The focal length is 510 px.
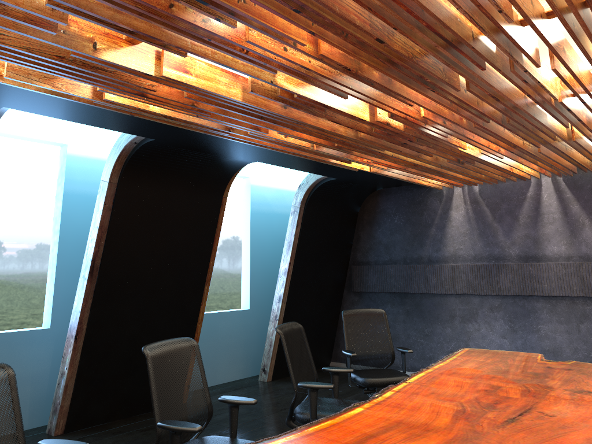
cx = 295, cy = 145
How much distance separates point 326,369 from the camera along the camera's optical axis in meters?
4.62

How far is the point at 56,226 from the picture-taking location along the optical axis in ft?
20.7

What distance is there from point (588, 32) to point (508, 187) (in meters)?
5.33

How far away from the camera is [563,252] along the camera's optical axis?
23.0 feet

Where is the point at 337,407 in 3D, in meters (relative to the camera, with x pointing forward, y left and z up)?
(4.21, -0.34, -2.17)

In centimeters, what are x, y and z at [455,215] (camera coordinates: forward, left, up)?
(807, -255, -111)

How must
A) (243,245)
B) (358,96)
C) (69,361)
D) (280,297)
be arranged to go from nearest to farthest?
(358,96)
(69,361)
(280,297)
(243,245)

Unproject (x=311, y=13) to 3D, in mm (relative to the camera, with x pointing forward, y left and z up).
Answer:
(2539, -80, 663)

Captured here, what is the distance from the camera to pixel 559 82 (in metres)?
3.89

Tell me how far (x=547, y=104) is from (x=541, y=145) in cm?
179

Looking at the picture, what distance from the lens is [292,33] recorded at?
273 cm

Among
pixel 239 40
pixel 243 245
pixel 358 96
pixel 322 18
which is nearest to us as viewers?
pixel 322 18

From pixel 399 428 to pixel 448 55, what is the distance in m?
2.16

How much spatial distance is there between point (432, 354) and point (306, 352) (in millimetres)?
4069

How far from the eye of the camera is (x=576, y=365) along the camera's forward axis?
15.0 ft

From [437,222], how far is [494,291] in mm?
1341

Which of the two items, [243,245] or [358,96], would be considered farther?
[243,245]

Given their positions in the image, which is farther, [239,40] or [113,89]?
[113,89]

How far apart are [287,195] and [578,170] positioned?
16.0 feet

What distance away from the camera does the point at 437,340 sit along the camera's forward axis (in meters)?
7.91

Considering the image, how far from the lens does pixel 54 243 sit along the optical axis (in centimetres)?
626

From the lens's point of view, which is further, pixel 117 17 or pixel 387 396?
pixel 387 396

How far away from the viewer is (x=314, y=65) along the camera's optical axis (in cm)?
323
